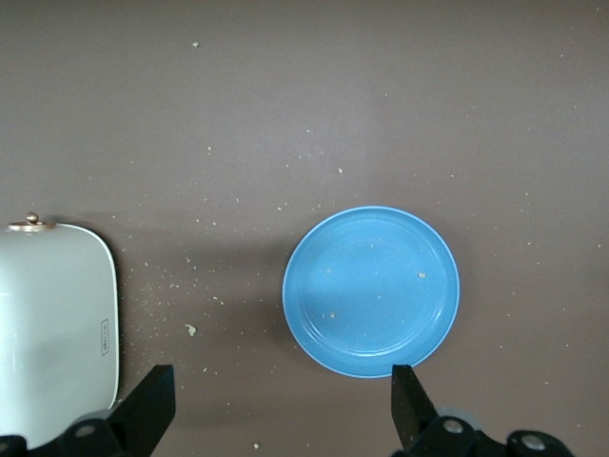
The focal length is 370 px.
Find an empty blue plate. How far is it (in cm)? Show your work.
Position in the image: (371, 290)
Opposite edges: (289, 325), (453, 258)
Span in pixels = √((453 − 289)² + (325 − 258)²) = 177 px
Physical span ≈ 19.9 cm
Depth = focal length × physical span ÷ span in pixels = 370 × 19.9 ÷ 177 = 41.6 cm
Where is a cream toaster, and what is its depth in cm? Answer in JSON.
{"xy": [52, 325], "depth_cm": 30.9}
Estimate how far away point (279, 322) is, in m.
0.438
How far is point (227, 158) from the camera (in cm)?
41.4
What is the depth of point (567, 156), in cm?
42.5
